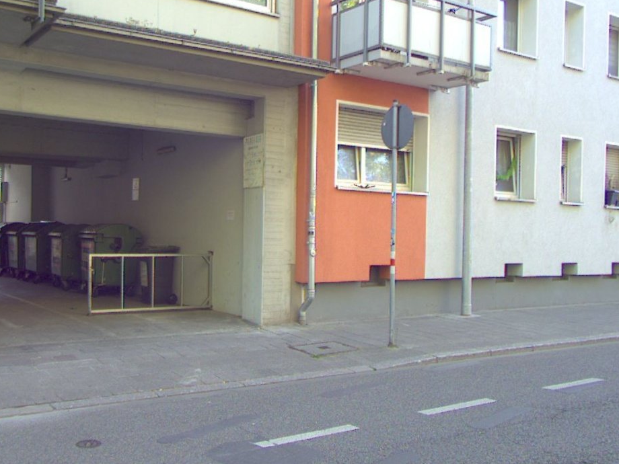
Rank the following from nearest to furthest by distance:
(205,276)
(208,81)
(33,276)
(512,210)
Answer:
(208,81), (205,276), (512,210), (33,276)

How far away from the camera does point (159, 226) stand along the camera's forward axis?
12867mm

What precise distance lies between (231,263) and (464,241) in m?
4.39

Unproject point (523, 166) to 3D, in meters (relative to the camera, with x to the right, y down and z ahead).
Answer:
(4.19, -1.26, 14.31)

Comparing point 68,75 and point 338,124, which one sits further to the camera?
point 338,124

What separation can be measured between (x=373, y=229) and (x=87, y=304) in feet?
16.0

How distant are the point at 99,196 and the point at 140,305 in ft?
17.3

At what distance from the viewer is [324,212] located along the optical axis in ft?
35.2

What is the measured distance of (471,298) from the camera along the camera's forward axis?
44.0 ft

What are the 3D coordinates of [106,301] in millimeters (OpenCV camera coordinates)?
(-3572, 1187, 11291)

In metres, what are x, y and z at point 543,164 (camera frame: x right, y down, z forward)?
(4.63, -1.32, 14.54)

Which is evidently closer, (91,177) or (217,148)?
(217,148)

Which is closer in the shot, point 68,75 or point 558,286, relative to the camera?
point 68,75

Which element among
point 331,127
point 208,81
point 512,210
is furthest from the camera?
point 512,210

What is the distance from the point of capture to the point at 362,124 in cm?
1164

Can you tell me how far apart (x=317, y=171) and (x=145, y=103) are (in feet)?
9.50

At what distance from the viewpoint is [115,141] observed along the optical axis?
13.9 meters

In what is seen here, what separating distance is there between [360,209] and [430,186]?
1.71 meters

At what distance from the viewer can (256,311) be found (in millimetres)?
10091

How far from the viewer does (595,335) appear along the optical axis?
37.1 ft

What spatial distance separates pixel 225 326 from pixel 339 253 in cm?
236

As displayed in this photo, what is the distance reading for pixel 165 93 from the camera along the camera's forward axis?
9.62 metres

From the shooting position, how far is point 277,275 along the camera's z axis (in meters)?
10.3
